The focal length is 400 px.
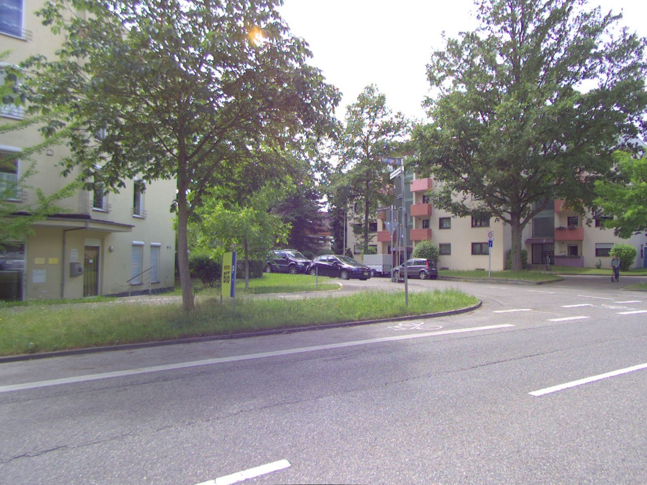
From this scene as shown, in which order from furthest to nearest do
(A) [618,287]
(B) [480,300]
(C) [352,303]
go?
(A) [618,287], (B) [480,300], (C) [352,303]

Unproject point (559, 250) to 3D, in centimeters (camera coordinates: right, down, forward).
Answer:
(2399, 77, 4054)

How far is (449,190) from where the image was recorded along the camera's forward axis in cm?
4261

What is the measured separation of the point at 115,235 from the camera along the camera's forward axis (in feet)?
60.8

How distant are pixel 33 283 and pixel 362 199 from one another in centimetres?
3093

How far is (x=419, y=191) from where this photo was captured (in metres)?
46.0

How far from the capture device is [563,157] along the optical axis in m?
25.9

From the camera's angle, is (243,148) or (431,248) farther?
(431,248)

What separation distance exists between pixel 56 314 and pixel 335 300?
6.21 m

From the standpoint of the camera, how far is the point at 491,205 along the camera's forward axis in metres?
32.4

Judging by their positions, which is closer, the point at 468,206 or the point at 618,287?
the point at 618,287

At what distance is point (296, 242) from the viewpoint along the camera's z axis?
54794 mm

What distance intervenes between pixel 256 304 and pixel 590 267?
116ft

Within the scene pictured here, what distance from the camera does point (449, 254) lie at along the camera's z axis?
4240 centimetres

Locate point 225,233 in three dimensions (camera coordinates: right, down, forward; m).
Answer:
(-4.00, -0.36, 16.14)

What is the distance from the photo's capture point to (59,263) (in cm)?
1536

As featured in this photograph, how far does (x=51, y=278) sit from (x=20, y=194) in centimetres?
316

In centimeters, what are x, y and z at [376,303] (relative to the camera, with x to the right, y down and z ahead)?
(139, 154, 1044)

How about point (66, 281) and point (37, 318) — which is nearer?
point (37, 318)

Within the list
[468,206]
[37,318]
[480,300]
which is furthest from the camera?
[468,206]

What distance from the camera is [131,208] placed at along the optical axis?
19900mm

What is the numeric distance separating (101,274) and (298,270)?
10.8m

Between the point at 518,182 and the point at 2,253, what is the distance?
101ft
